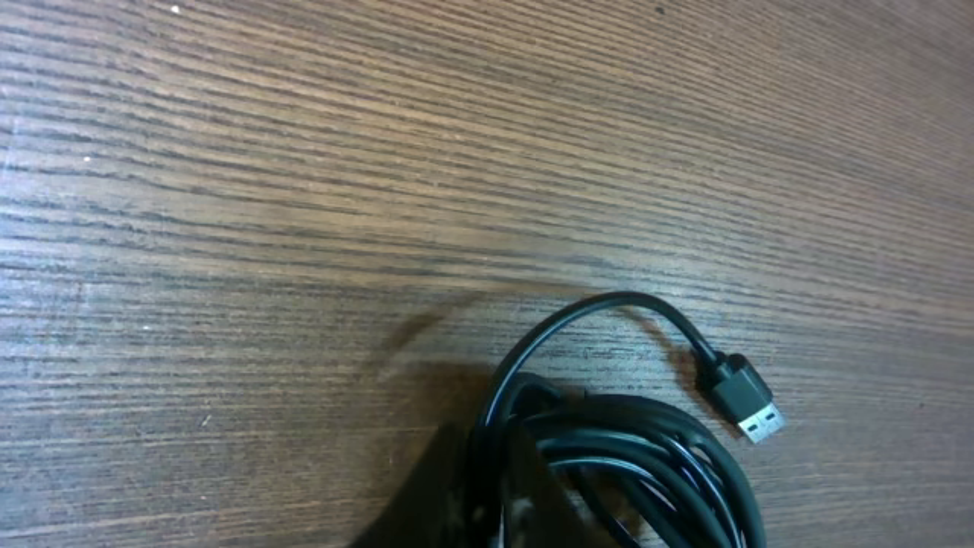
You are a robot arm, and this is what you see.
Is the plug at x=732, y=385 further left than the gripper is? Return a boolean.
false

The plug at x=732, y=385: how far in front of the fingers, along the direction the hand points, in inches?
1.6 inches

